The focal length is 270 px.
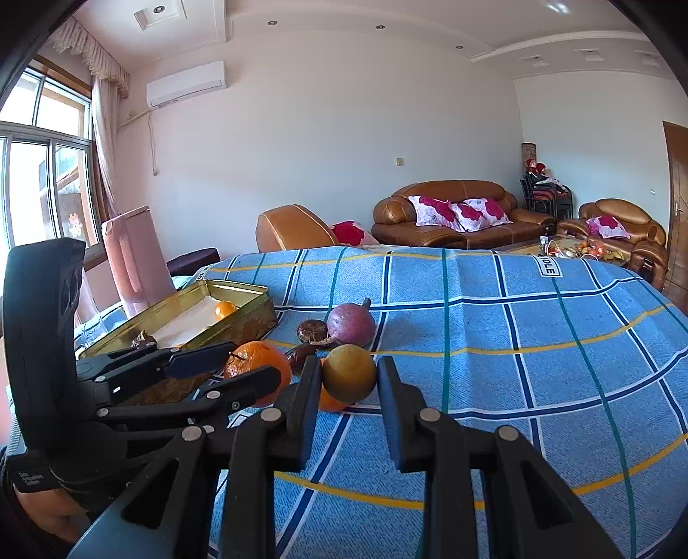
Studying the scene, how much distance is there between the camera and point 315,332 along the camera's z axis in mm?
290

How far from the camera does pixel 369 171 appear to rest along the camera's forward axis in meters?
2.557

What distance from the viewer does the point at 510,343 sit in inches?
9.28

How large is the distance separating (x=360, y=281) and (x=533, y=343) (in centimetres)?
23.7

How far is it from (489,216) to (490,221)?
6.1cm

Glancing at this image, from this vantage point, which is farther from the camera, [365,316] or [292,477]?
[365,316]

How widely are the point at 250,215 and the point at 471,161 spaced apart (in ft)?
9.174

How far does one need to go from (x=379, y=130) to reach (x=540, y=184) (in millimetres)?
2342

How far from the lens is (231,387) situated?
4.81 inches

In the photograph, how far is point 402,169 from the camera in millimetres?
2653

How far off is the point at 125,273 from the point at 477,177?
3726mm

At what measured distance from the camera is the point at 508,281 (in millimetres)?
292

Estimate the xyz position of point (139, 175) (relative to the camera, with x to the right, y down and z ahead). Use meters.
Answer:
(-2.010, -1.166, 1.755)

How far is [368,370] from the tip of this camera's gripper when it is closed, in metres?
0.018

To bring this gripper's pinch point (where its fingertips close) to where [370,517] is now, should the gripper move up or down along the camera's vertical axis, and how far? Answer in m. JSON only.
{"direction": "down", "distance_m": 0.097}

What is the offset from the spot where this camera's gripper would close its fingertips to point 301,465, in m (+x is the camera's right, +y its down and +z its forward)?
(-0.014, 0.012, -0.065)

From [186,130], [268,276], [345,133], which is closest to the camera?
[268,276]

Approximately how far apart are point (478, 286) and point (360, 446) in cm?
23.8

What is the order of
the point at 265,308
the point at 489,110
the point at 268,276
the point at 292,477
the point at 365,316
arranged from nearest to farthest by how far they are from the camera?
the point at 292,477 < the point at 365,316 < the point at 265,308 < the point at 268,276 < the point at 489,110

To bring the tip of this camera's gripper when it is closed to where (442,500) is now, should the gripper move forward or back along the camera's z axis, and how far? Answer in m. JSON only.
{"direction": "back", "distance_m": 0.085}

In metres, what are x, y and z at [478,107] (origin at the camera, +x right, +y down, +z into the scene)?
(1.827, -2.624, 2.624)

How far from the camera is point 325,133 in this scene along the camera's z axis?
226.9 cm

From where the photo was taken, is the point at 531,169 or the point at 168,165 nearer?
the point at 168,165

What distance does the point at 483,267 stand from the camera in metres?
0.317

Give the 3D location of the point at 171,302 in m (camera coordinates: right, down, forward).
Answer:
(-0.305, 0.010, 0.387)

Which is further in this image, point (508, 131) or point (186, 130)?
point (508, 131)

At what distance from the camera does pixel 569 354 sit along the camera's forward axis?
0.193m
